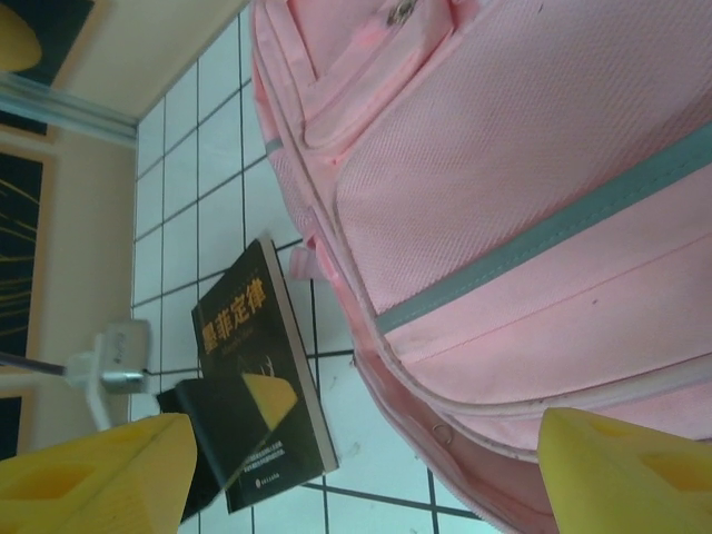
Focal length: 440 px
Counting only the direction the gripper points, the book at pixel 250,347 is ahead of the jaw tips by 0.26 meters.
In this image, the grey reflective strip at pixel 683,158 sits on the gripper's right.
The gap from the gripper tips to the bag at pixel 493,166 is around 0.12 meters.
The approach depth from the fingertips to the grey reflective strip at pixel 683,158 is about 0.06 meters.
For the jaws to point directly at the grey reflective strip at pixel 683,158, the camera frame direction is up.
For the fingers to line up with the book at pixel 250,347, the hand should shift 0.10 meters to the left.
